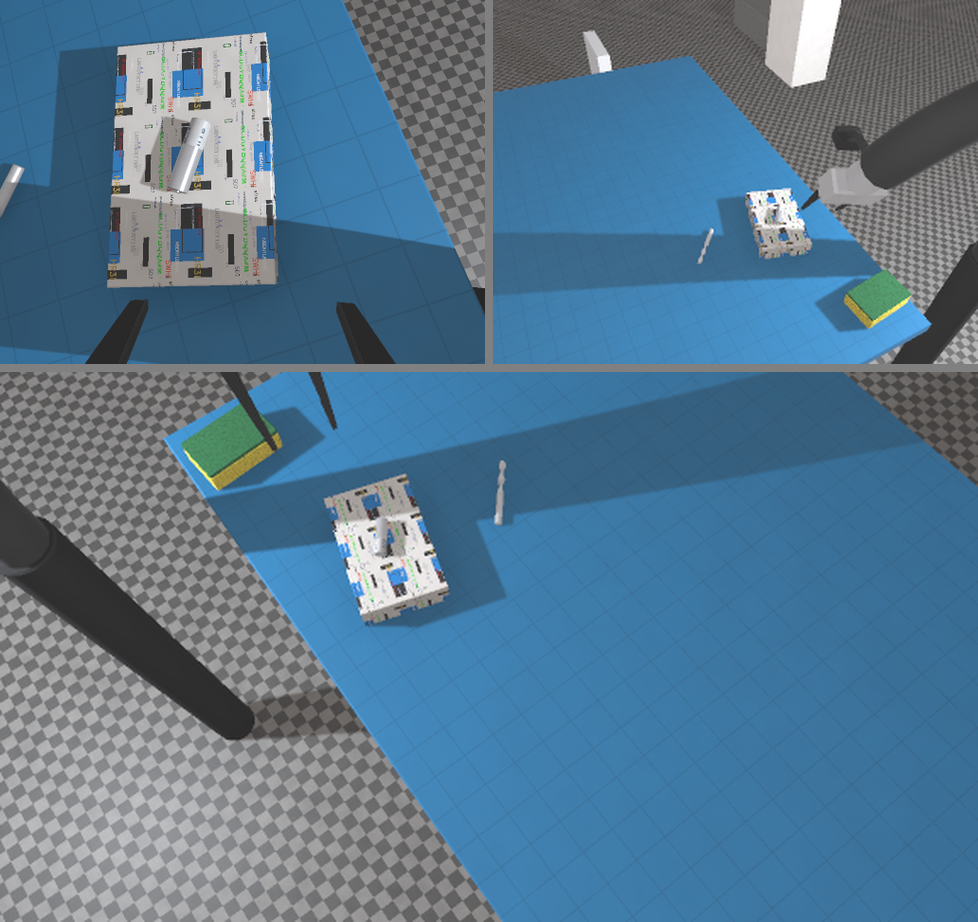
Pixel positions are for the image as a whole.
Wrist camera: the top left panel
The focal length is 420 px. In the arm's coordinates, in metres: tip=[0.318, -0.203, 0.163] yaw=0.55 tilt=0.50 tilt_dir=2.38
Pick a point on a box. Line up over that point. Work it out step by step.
Box: at (225, 177)
Going straight down, the gripper lands at: (271, 288)
Gap right in the image ~ -0.028 m
Gap up in the image ~ 0.072 m
Image right, in the arm's axes = (cos(yaw), sin(yaw)) = (cos(0.55), sin(0.55)) = (0.853, 0.523)
Image up, in the arm's axes = (-sin(yaw), cos(yaw)) = (-0.523, 0.853)
Move = gap right * image right + gap up * image up = -0.028 * (0.853, 0.523) + 0.072 * (-0.523, 0.853) = (-0.062, 0.047) m
New position = tip + move = (0.318, -0.203) + (-0.062, 0.047) = (0.256, -0.156) m
Distance to move = sqrt((-0.062)**2 + 0.047**2) = 0.078 m
Lined up to begin with (within 0.02 m)? 0.078 >= 0.02, so no
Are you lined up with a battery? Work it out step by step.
Battery: at (189, 156)
Going straight down, the gripper lands at: (271, 288)
Gap right in the image ~ -0.050 m
Gap up in the image ~ 0.085 m
Image right, in the arm's axes = (cos(yaw), sin(yaw)) = (cos(0.55), sin(0.55)) = (0.853, 0.523)
Image up, in the arm's axes = (-sin(yaw), cos(yaw)) = (-0.523, 0.853)
Move = gap right * image right + gap up * image up = -0.050 * (0.853, 0.523) + 0.085 * (-0.523, 0.853) = (-0.087, 0.046) m
New position = tip + move = (0.318, -0.203) + (-0.087, 0.046) = (0.231, -0.157) m
Distance to move = sqrt((-0.087)**2 + 0.046**2) = 0.098 m
Lined up (within 0.02 m)? 0.098 >= 0.02, so no
